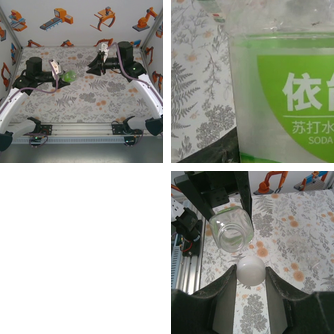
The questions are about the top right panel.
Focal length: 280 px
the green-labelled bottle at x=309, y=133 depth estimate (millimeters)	86
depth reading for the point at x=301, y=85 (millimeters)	83
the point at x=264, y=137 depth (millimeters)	91
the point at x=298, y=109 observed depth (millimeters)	85
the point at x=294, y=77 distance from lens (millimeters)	83
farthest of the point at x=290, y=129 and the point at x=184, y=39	point at x=184, y=39
